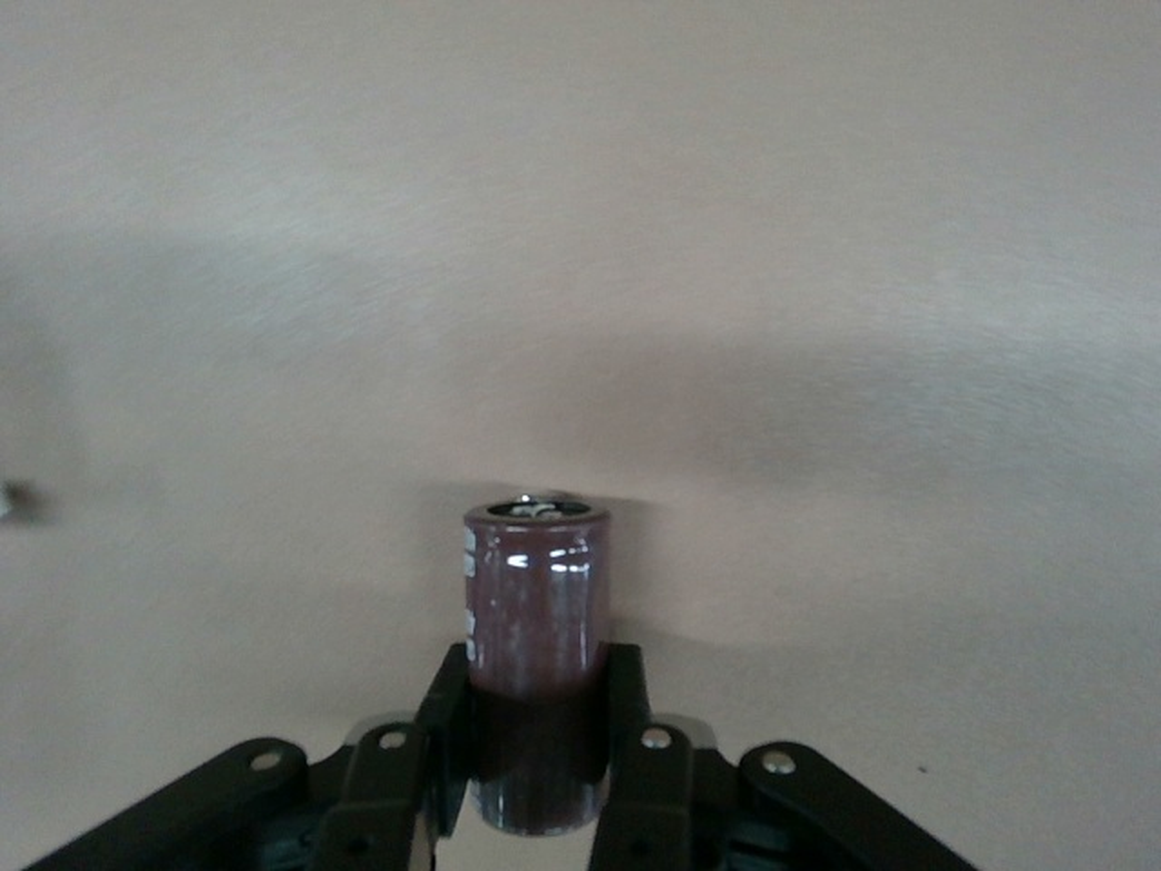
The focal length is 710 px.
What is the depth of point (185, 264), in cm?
15.7
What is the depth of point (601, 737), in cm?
13.7
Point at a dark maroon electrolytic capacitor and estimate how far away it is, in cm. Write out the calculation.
Pixel: (534, 548)
Endpoints: (536, 496), (536, 833)
Span in the image = 833 − 496 = 337 px
True span ≈ 6.6 cm
Distance = focal length × true span ÷ span in the image = 710 × 6.6 ÷ 337 = 13.9 cm
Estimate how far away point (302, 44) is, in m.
0.149
